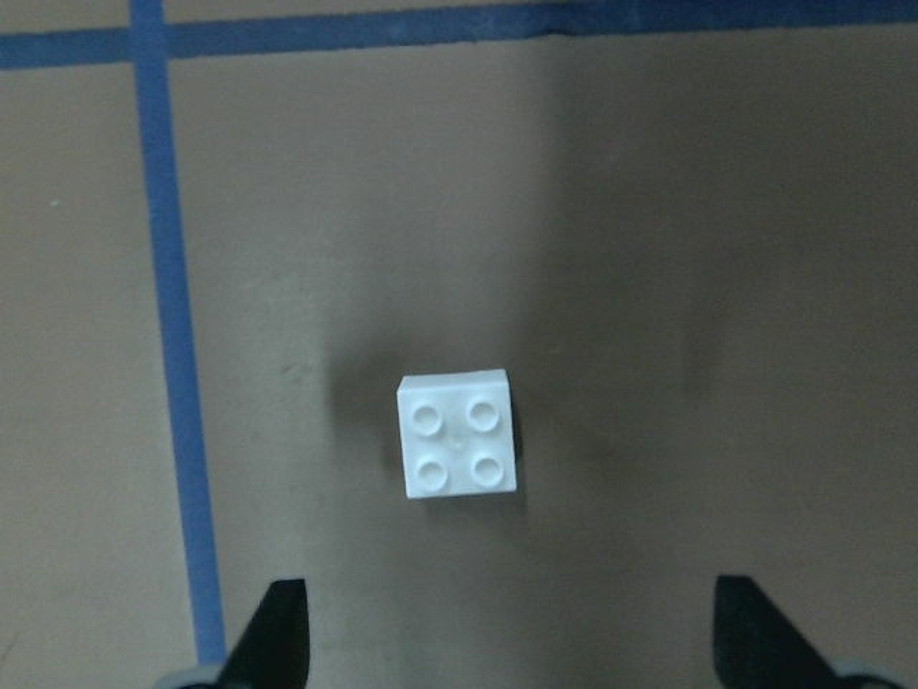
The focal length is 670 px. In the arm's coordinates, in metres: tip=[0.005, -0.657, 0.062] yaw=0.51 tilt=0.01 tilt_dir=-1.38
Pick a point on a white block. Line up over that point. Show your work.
White block: pixel (453, 415)
Going straight down, the gripper lands at: (503, 504)
Gap right in the image ≈ -0.015 m
Gap up in the image ≈ 0.033 m
Image right, in the arm's axes = (cos(yaw), sin(yaw)) = (cos(0.51), sin(0.51)) = (0.873, 0.488)
Image up, in the arm's axes = (-sin(yaw), cos(yaw)) = (-0.488, 0.873)
Move = gap right × image right + gap up × image up = -0.015 × (0.873, 0.488) + 0.033 × (-0.488, 0.873) = (-0.029, 0.021) m
New position = tip + move = (0.005, -0.657) + (-0.029, 0.021) = (-0.024, -0.636) m
Length of the move = √((-0.029)² + 0.021²) = 0.036 m
Lined up already (within 0.02 m)? 0.036 ≥ 0.02, so no
